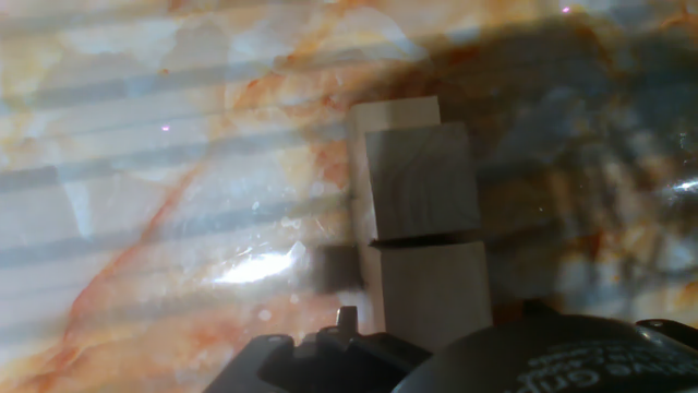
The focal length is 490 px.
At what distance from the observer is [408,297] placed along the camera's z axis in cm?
21.8

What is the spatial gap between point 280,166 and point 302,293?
0.081 metres

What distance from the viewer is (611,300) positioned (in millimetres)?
329

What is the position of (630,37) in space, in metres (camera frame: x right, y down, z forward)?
(0.185, -0.108, 0.333)

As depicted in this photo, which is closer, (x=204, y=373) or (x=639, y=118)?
(x=204, y=373)

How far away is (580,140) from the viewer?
328mm

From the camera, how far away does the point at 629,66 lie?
33.2 centimetres

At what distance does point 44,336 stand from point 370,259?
20.6cm

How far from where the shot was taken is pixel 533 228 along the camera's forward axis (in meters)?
0.324

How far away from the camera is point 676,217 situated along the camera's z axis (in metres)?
0.334

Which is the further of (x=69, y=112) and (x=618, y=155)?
(x=618, y=155)

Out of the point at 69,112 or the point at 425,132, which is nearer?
the point at 425,132

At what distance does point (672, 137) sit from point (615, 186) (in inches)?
2.07

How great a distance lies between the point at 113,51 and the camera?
30.2 cm

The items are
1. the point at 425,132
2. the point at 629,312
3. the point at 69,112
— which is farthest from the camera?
the point at 629,312

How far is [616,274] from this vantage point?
329 millimetres

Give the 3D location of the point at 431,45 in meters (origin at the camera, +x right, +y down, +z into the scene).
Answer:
(0.049, -0.099, 0.320)

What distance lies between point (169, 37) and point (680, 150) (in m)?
0.341

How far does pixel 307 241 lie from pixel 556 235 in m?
0.164

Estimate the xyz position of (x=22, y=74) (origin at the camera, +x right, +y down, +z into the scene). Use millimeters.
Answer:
(-200, -74, 297)

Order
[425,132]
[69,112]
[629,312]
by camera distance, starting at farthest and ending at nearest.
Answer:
[629,312] → [69,112] → [425,132]

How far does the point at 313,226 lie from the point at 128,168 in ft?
0.387

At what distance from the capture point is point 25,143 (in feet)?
0.973
